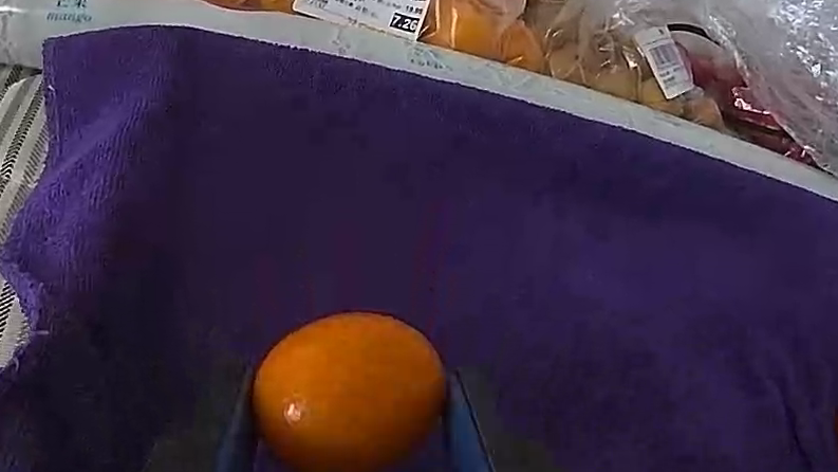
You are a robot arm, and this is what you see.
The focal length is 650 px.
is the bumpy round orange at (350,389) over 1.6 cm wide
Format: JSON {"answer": true}
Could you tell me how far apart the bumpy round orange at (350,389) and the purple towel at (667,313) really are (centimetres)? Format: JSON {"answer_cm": 15.3}
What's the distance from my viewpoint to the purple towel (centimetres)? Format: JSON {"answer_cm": 20.8}
